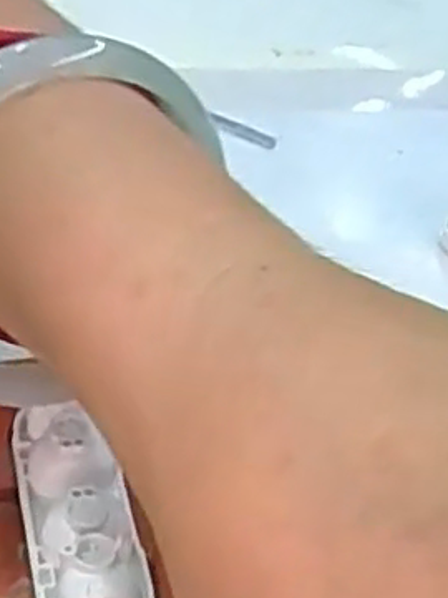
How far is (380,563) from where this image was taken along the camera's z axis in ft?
0.308

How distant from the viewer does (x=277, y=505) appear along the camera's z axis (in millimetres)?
100

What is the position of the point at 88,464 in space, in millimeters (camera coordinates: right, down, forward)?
(-26, 32, 194)

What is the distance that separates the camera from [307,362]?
107 mm

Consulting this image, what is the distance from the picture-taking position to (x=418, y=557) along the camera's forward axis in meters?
0.092

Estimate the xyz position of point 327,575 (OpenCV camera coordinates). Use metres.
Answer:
(0.010, 0.027, 0.096)

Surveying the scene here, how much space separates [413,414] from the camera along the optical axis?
3.91 inches

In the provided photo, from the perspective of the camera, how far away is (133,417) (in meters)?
0.117

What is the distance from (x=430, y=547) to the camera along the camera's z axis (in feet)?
0.303

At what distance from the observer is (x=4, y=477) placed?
206 mm

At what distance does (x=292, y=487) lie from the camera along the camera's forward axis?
10.0 centimetres

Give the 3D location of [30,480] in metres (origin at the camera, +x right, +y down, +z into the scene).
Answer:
(-0.038, 0.036, 0.200)
